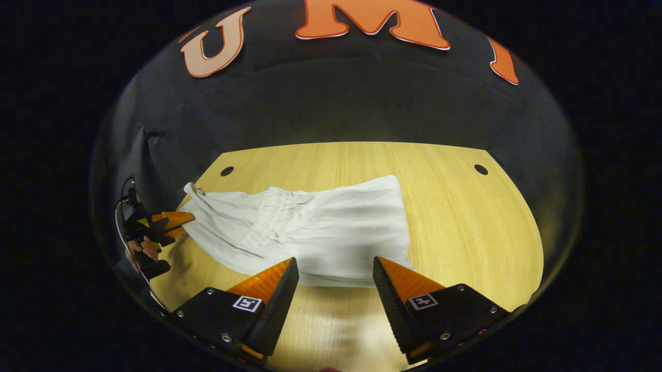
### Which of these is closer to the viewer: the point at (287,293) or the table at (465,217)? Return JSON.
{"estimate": "point at (287,293)"}

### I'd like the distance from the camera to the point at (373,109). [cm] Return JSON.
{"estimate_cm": 40.8}

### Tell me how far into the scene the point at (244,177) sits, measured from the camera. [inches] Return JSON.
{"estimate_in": 18.1}

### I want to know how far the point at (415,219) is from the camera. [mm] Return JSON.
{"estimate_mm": 312}

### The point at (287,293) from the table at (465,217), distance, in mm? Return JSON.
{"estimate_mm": 395}

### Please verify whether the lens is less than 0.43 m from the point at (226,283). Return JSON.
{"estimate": true}

